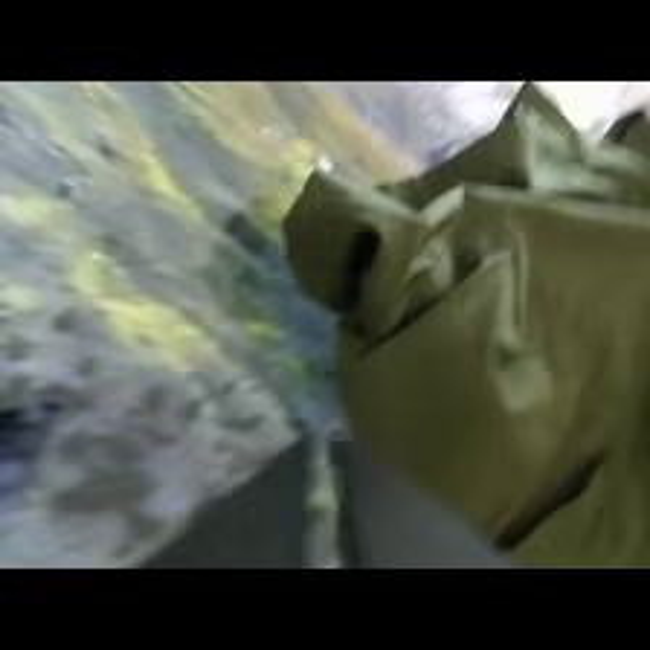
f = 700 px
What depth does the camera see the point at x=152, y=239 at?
30.7 cm.
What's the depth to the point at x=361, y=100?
37.5 cm.
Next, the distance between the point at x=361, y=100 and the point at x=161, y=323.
16.8 cm.
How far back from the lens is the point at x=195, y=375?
31.5 cm.
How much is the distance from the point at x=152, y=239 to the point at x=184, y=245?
1.5 cm.
